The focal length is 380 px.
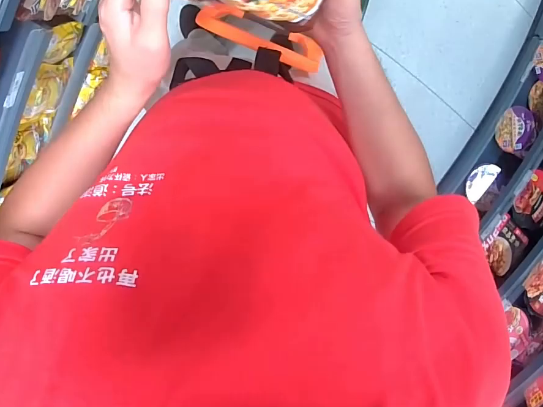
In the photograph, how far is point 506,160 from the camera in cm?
124.1

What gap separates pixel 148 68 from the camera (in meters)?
0.29

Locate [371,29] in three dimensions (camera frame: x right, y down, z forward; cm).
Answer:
(40.2, -61.5, 126.5)

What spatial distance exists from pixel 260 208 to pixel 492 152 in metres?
1.37

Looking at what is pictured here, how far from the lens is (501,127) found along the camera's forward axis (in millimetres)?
1258

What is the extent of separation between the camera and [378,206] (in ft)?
1.52

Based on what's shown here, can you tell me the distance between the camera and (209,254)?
241 mm

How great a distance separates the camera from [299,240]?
0.26m

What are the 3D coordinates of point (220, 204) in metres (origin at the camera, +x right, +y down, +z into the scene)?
(-0.039, 0.001, 0.284)

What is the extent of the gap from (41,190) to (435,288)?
0.37 metres

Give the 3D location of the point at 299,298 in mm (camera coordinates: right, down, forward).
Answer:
(18, 56, 217)

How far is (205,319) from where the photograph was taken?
0.20 meters

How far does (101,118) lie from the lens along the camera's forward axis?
0.32 metres

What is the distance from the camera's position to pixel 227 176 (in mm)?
312
